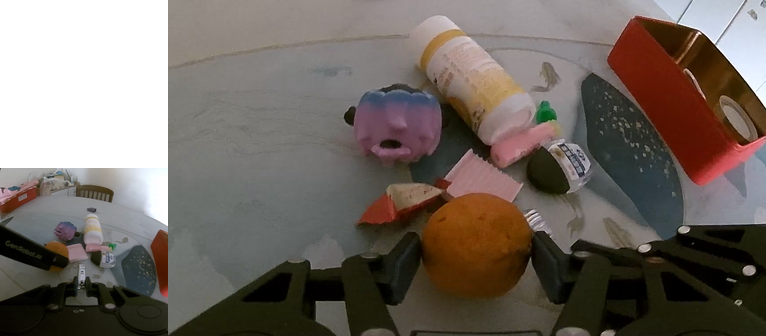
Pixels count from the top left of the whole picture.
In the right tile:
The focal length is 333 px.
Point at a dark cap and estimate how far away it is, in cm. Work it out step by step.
Position in the image: (548, 171)
Edges: (531, 157), (561, 194)
Size in the image = √((561 - 531)² + (194 - 157)²) = 48 px
Physical size ≈ 3.3 cm
Depth = focal length × physical size / size in the image = 333 × 3.3 / 48 = 22.9 cm
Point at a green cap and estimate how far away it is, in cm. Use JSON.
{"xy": [546, 114], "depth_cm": 25.4}
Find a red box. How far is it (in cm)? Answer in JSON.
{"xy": [670, 99], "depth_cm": 28.1}
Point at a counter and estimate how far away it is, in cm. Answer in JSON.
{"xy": [235, 140], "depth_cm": 18.8}
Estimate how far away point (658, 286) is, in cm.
7.3
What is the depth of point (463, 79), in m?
0.217
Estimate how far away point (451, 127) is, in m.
0.239
